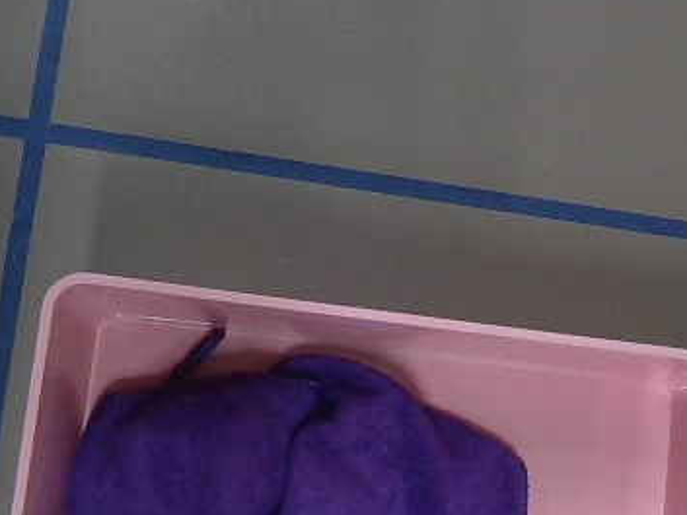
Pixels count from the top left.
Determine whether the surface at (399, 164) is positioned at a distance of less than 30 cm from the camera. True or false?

false

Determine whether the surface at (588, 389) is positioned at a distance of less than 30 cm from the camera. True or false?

false

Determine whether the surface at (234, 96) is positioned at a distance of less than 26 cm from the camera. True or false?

false

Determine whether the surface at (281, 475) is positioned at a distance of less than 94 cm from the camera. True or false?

true

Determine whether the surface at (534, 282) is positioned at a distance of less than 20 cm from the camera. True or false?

false

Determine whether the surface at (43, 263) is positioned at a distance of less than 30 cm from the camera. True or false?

false

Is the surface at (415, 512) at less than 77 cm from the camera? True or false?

true

